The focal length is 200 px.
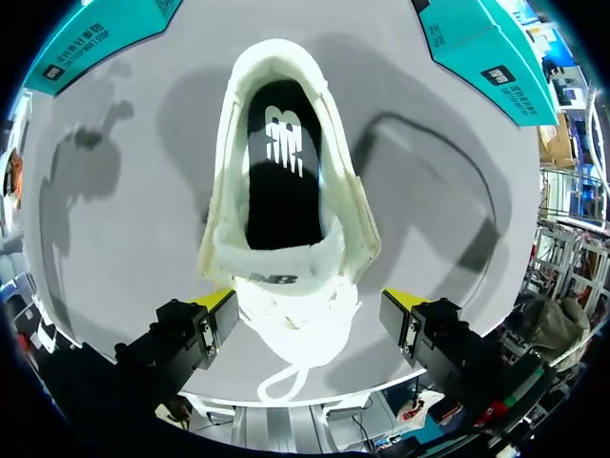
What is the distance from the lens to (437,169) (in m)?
0.23

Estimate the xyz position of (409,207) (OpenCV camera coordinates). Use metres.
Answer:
(0.126, -0.016, 0.227)

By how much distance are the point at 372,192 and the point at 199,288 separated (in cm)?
22.8

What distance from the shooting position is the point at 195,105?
0.549 ft

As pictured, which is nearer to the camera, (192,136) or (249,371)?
(192,136)

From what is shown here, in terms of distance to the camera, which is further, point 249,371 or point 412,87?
point 249,371

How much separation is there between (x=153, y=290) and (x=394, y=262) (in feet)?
1.03

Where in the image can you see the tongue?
(286,276)

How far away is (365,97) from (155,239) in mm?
291

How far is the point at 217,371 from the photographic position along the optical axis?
0.23 metres

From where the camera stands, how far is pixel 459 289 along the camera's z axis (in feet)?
0.92

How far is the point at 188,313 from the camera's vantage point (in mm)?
68

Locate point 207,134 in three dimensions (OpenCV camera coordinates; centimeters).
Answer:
(-10.3, -8.9, 17.6)

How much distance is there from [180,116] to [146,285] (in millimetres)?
211

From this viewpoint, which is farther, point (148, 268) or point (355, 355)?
point (355, 355)

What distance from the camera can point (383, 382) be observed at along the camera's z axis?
0.984 feet

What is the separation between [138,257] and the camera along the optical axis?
0.18 meters

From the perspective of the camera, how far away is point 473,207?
250mm
